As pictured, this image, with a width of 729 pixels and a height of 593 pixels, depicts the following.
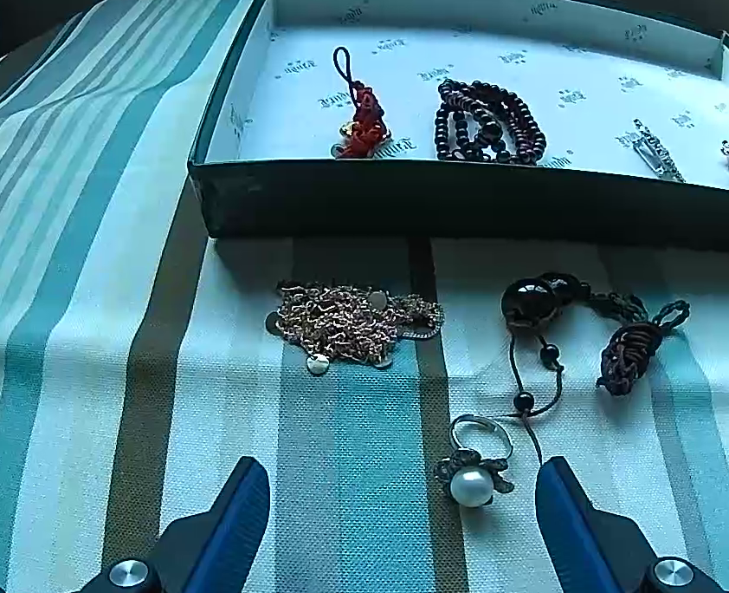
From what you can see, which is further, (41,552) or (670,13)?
(670,13)

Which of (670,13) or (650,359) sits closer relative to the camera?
(650,359)

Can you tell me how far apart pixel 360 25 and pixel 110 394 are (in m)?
0.268

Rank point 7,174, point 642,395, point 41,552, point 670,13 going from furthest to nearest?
1. point 670,13
2. point 7,174
3. point 642,395
4. point 41,552

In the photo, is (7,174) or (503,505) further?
(7,174)

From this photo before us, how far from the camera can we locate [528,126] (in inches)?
8.65

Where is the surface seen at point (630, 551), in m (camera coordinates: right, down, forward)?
(0.045, 0.043, 0.076)

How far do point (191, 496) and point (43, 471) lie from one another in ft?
0.166

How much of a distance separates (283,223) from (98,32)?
0.336 m

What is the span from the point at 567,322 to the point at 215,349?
0.379ft

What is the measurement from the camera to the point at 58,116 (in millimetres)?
250

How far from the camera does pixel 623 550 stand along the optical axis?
2.99 inches

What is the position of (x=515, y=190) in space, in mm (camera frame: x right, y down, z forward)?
(50, -36, 172)

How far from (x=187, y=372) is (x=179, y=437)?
2.1 centimetres

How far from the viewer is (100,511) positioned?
0.128 meters

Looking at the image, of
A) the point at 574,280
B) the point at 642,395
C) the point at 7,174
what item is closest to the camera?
the point at 642,395

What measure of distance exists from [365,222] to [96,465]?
119mm

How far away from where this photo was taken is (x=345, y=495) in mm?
135

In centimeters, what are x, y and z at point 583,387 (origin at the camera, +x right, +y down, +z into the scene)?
(6.8, 2.8, 15.4)

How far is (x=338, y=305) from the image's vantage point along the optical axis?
0.169 meters

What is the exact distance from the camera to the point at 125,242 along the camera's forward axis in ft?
0.629

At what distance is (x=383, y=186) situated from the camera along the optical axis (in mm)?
172

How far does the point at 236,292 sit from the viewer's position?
177 mm
